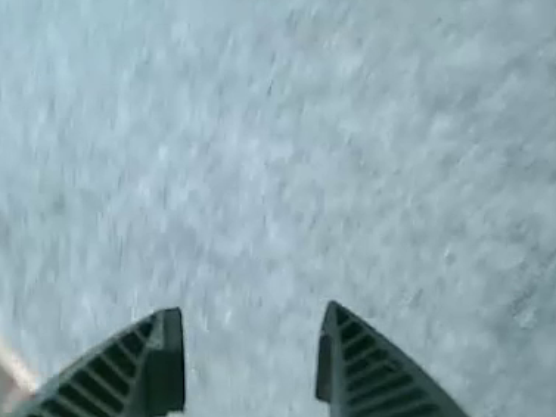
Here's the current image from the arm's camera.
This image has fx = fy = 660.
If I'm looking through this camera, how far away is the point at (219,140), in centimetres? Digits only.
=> 31.3
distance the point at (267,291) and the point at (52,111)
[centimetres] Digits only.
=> 17.1
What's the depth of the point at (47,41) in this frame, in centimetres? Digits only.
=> 38.0
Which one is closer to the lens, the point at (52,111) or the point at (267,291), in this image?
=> point at (267,291)
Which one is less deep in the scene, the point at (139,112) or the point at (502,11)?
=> point at (502,11)
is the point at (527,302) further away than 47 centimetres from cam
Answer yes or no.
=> No.
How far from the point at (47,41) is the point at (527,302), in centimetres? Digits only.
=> 29.1
